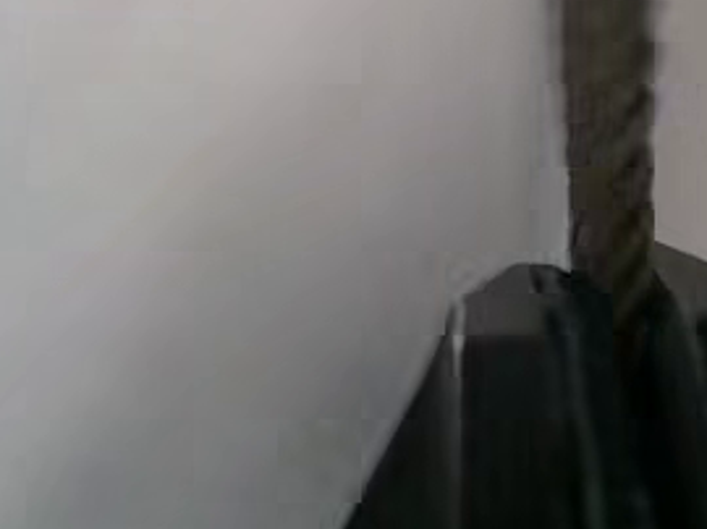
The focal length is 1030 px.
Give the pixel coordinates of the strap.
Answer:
(606, 53)

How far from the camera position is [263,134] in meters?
0.126

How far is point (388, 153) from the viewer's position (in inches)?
4.74

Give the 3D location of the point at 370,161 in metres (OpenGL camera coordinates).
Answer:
(0.002, 0.012, -0.121)

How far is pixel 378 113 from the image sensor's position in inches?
4.81

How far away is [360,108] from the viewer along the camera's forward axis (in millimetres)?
123

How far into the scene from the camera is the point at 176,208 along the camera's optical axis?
126 mm

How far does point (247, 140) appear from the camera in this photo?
0.127 meters

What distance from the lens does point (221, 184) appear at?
126 millimetres

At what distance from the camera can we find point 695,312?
0.068 meters
